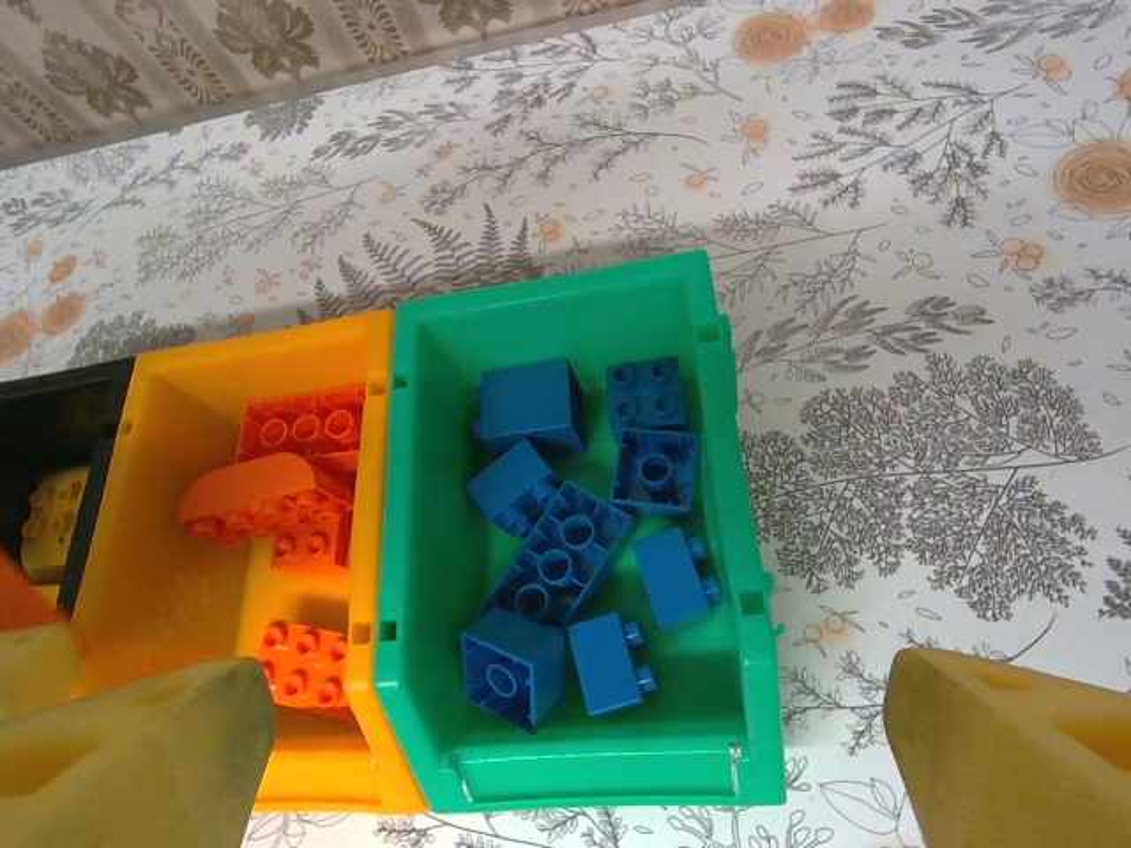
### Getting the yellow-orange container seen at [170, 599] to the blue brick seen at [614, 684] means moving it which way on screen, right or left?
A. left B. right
B.

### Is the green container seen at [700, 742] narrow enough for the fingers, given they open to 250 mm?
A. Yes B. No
A.

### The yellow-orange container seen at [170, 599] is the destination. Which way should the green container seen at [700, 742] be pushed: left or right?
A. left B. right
A.

